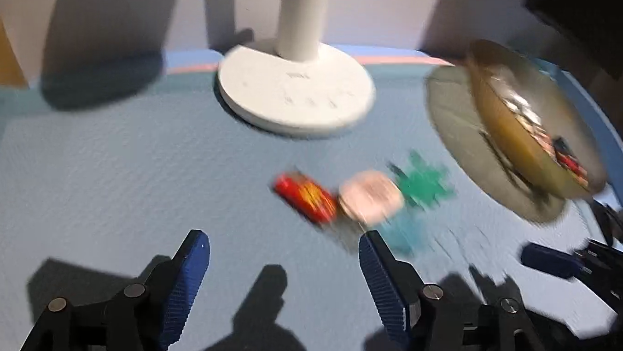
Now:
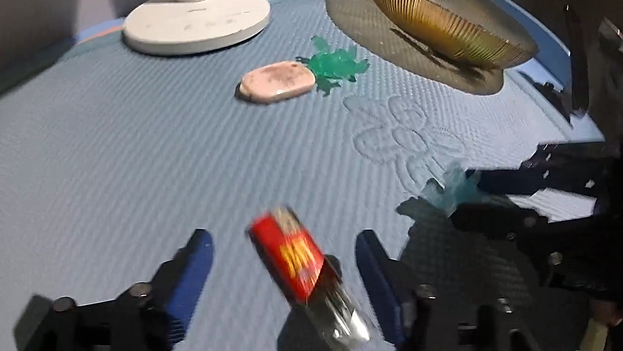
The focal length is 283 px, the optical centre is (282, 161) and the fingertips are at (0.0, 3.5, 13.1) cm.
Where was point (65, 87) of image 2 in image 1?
[142, 126]
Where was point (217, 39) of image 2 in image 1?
[317, 125]
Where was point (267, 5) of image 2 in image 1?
[370, 87]
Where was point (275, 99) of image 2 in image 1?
[369, 222]
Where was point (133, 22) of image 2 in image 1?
[229, 73]
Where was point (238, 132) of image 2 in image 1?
[325, 252]
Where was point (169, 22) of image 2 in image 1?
[269, 86]
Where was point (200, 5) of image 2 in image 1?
[302, 69]
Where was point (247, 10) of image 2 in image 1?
[350, 91]
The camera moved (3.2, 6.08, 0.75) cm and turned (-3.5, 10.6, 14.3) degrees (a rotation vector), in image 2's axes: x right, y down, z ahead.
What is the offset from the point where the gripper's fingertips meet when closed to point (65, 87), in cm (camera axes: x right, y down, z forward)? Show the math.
Match in image 1: (142, 126)
Lens distortion: too large to triangulate
Depth by eye ≈ 19.0 cm
Right of the camera ≈ -19.2 cm
Down from the camera ≈ -6.5 cm
Offset = (right, down, depth) - fingertips = (-19.2, -6.5, 19.0) - (0.0, 3.5, 13.1) = (-19.2, -10.0, 5.9) cm
Between the fingers? no
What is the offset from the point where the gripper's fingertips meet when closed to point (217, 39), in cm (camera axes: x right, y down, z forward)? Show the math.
Match in image 1: (317, 125)
Lens distortion: too large to triangulate
Depth by eye ≈ 22.2 cm
Right of the camera ≈ -5.6 cm
Down from the camera ≈ -10.4 cm
Offset = (right, down, depth) - fingertips = (-5.6, -10.4, 22.2) - (0.0, 3.5, 13.1) = (-5.6, -13.9, 9.1) cm
Between the fingers? no
